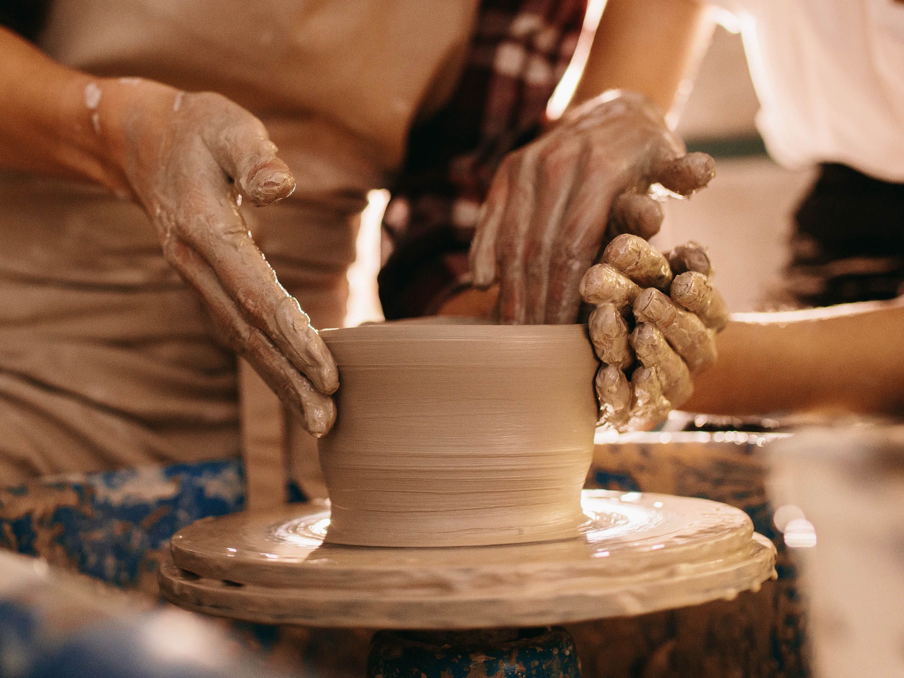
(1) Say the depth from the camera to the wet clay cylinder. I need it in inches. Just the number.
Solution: 28.6
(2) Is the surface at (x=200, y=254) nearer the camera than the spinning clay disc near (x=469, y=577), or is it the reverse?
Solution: spinning clay disc near (x=469, y=577)
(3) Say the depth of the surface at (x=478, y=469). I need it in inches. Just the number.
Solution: 28.6
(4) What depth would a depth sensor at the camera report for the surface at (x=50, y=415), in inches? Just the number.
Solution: 39.1
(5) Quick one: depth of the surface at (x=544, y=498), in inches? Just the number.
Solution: 29.1
